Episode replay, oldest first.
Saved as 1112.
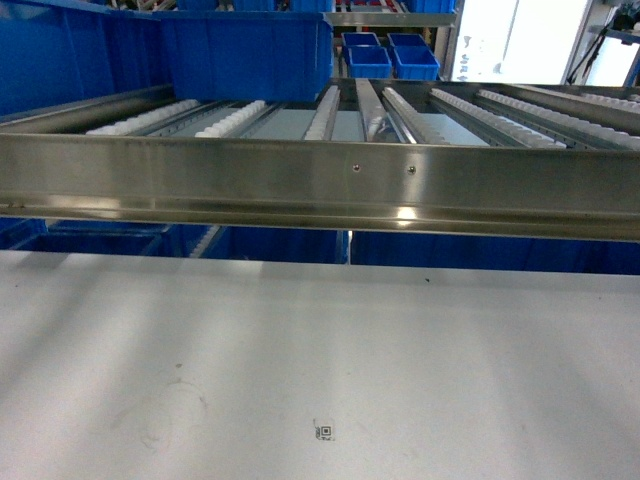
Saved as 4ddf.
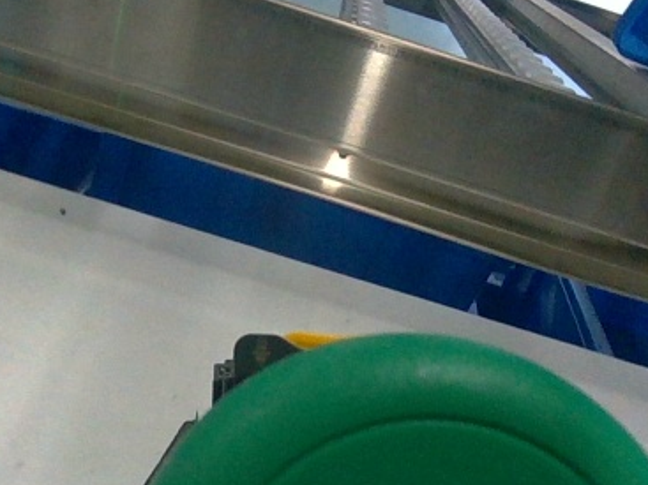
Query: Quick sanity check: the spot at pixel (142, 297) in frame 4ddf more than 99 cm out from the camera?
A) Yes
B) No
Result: B
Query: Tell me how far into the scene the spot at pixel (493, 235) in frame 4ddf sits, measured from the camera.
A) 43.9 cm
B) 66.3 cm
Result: A
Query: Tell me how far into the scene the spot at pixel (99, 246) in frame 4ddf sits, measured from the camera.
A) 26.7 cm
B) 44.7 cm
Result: B
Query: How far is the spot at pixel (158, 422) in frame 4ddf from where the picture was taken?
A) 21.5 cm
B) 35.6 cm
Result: B
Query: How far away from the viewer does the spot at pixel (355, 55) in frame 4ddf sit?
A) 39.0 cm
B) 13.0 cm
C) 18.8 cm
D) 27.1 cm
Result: A
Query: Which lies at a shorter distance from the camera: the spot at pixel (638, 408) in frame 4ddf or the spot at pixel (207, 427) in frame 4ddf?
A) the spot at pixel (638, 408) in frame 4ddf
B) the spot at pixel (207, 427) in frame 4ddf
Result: B
